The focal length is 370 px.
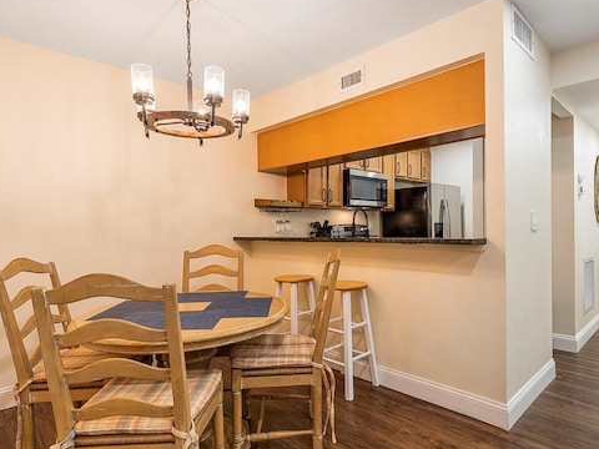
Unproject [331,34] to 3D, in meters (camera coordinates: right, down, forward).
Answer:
(0.22, -1.32, 2.55)

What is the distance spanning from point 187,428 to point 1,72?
8.98 ft

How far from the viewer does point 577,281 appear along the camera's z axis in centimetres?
332

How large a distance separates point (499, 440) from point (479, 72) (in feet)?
6.99

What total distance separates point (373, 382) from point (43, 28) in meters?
3.33

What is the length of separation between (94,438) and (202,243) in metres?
2.31

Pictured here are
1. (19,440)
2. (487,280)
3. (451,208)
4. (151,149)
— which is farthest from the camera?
(451,208)

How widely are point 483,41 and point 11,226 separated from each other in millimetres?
3317

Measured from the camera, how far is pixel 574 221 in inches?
130

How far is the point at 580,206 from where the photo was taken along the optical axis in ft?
11.4

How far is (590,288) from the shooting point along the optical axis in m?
3.77

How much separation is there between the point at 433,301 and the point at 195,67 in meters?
2.60

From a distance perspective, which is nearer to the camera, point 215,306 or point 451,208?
point 215,306

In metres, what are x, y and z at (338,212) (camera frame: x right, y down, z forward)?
(0.55, -0.16, 5.03)

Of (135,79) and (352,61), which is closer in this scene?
(135,79)

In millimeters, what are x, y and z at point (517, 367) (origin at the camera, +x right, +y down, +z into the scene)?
(1336, 877, 2193)

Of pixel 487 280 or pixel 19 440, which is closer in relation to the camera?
pixel 19 440

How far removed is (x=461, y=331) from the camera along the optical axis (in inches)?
89.4

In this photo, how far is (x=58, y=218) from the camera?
2.78 meters

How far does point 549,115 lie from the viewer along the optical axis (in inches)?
107

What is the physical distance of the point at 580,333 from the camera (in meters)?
3.39

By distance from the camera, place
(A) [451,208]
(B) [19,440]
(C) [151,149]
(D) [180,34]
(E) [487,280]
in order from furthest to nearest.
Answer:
(A) [451,208] > (C) [151,149] > (D) [180,34] > (E) [487,280] > (B) [19,440]

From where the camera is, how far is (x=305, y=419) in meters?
2.24
